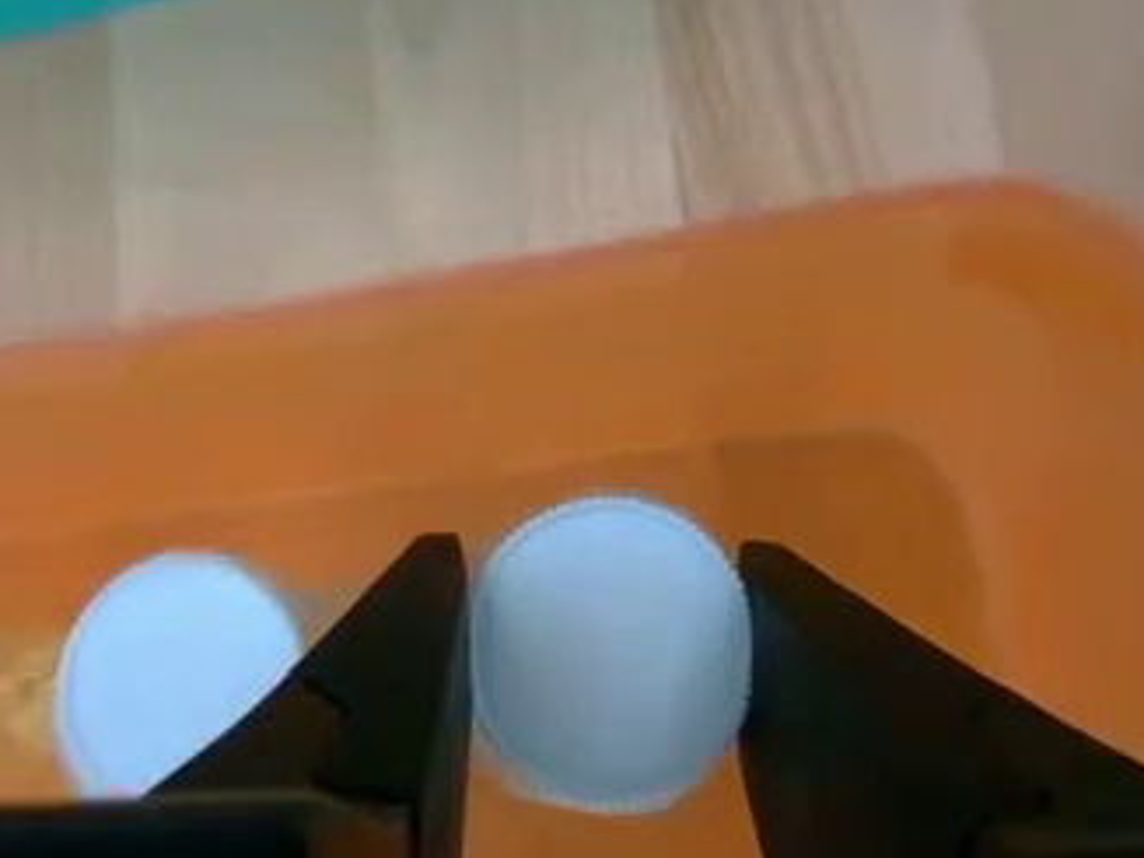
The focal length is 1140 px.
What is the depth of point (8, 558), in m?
0.187
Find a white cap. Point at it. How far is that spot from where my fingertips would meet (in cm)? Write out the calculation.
Where the fingertips would meet: pixel (615, 616), depth: about 11.0 cm
White cap: pixel (613, 600), depth: about 9.6 cm
Forward = object depth - fingertip depth = 9.6 - 11.0 = -1.4 cm
Right of the fingertips: about -0.1 cm
Down from the fingertips: about -0.4 cm
Straight-line distance = sqrt(forward^2 + right^2 + down^2) = sqrt((-1.4)^2 + (-0.1)^2 + (-0.4)^2) = 1.5 cm
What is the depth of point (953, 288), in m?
0.165
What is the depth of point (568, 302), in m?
0.177
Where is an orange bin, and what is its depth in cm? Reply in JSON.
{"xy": [900, 376], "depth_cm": 16.4}
